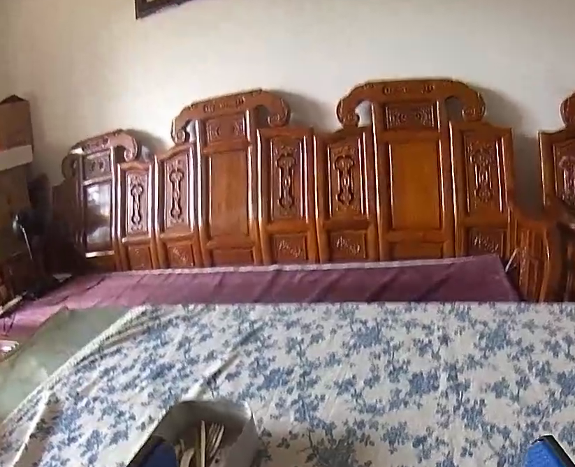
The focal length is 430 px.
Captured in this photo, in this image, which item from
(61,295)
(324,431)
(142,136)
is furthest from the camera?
(142,136)

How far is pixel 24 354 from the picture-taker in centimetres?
90.1

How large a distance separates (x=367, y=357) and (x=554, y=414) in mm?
319

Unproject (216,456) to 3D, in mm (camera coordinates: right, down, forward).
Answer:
(-97, 270, 479)

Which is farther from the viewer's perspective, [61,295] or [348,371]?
[61,295]

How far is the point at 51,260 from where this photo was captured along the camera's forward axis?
199.6 centimetres

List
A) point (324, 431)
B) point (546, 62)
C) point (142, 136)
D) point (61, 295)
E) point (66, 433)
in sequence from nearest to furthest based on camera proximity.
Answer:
point (324, 431), point (66, 433), point (546, 62), point (61, 295), point (142, 136)

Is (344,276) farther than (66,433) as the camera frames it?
Yes

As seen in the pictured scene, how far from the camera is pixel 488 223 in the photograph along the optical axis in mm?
1364

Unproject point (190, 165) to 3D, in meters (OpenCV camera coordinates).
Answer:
(-0.403, -0.292, 1.748)

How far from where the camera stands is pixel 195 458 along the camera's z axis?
0.47m

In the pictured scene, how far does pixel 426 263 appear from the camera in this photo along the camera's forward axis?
137.4 centimetres

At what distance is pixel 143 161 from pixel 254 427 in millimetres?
1580

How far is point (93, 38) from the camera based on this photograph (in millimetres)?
1841

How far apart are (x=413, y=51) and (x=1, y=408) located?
1.61 meters

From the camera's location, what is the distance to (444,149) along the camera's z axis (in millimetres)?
1409

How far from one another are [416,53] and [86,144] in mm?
1518

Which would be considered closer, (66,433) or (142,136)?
(66,433)

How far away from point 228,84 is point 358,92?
0.53 m

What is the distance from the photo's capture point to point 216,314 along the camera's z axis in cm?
94.4

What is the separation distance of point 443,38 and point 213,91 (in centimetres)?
91.5

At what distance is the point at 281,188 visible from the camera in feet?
5.30

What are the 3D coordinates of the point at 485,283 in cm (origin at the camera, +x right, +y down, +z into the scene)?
(57.6, 13.1, 116.2)
